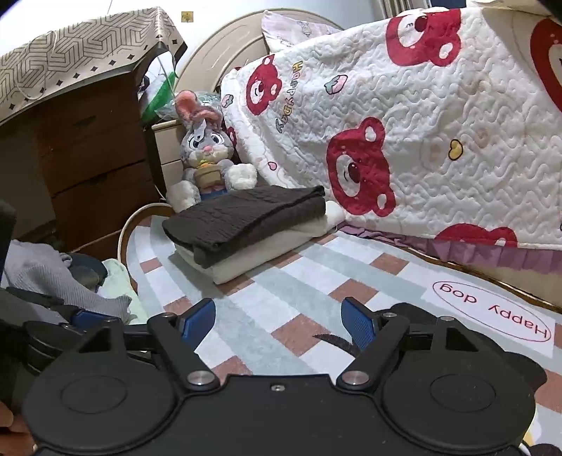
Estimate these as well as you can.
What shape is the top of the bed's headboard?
It is curved like an arch.
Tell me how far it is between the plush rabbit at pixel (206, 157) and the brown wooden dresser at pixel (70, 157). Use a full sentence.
The actual distance between the plush rabbit at pixel (206, 157) and the brown wooden dresser at pixel (70, 157) is close to 46.0 centimeters.
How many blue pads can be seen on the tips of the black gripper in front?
Two blue pads
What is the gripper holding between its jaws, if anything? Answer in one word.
Nothing
